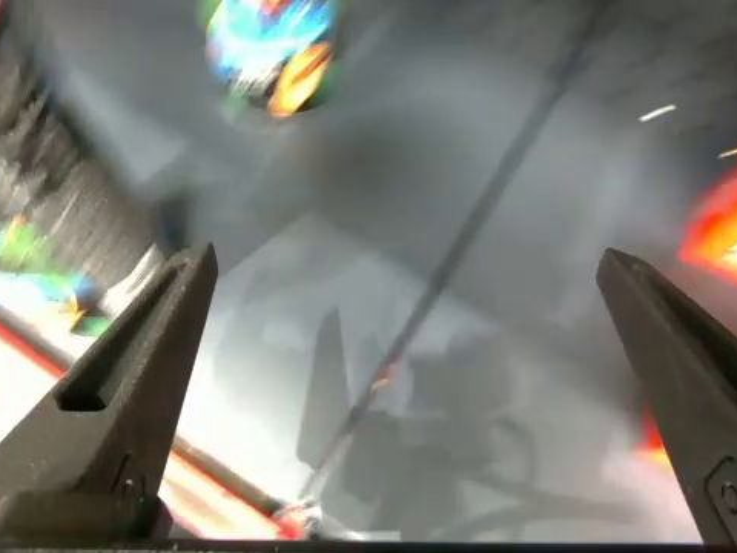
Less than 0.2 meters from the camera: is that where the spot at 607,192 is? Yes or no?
no
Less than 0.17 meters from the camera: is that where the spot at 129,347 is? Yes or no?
yes
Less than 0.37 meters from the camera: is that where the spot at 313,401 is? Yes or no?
yes
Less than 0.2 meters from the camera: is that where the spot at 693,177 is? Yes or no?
no
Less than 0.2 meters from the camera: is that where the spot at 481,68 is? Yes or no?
no
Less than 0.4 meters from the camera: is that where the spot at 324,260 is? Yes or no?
yes
